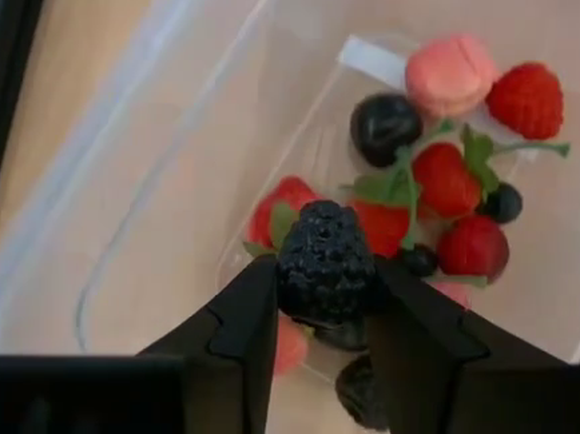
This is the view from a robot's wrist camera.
<question>Can you estimate how wide one of the berries actually is?</question>
<answer>0.018 metres</answer>
<question>From where the camera stands, is the berries or the blackberry closer?</question>
<answer>the blackberry</answer>
<question>I'd like the real length of one of the berries, please.</question>
<answer>0.025 metres</answer>
